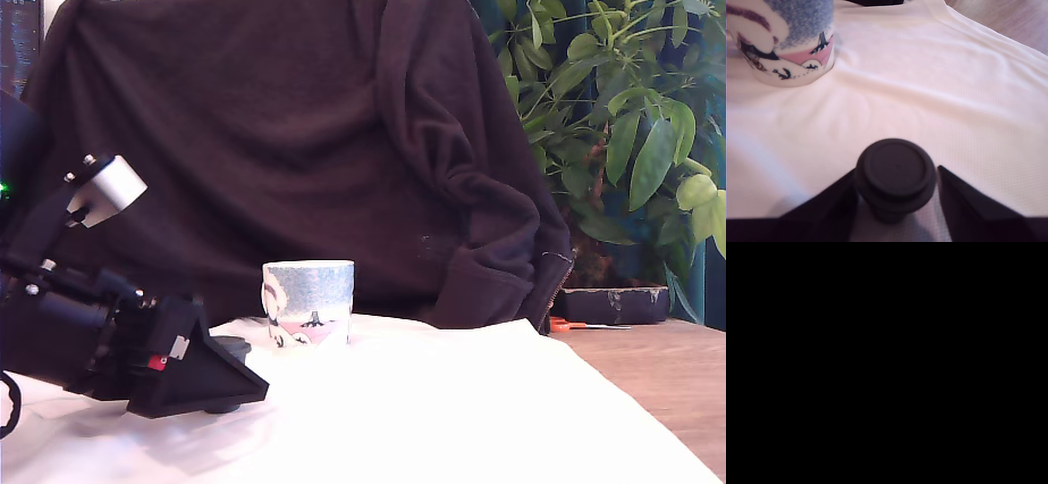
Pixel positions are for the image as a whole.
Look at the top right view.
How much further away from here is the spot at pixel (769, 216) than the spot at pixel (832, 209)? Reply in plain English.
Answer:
Something like 2.2 centimetres.
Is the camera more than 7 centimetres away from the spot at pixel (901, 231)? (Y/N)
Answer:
Y
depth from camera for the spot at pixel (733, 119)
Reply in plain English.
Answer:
It's about 14.2 centimetres away.
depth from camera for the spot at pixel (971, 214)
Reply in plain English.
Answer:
Depth: 8.6 centimetres.
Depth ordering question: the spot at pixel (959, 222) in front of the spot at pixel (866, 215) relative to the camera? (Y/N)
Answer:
Y
